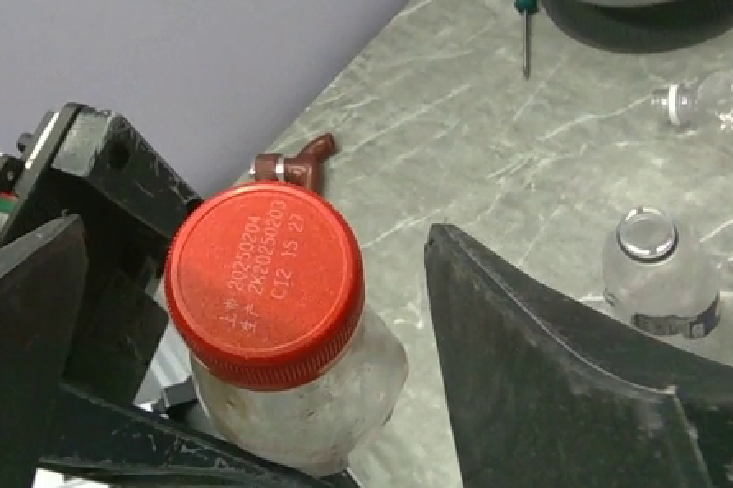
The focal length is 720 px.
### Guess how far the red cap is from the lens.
About 14.0 centimetres

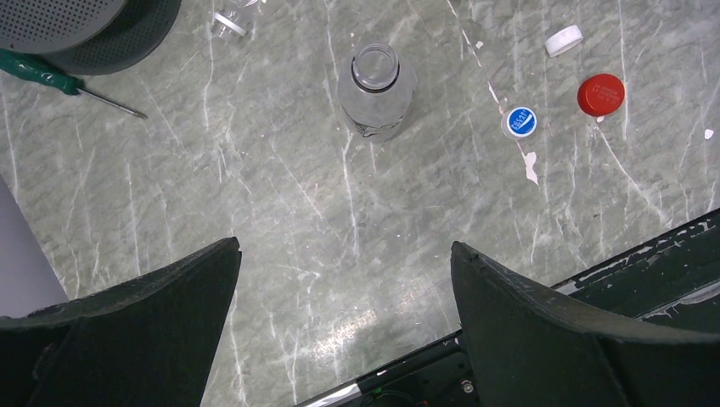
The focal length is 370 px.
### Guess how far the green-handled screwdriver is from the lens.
About 35.7 centimetres

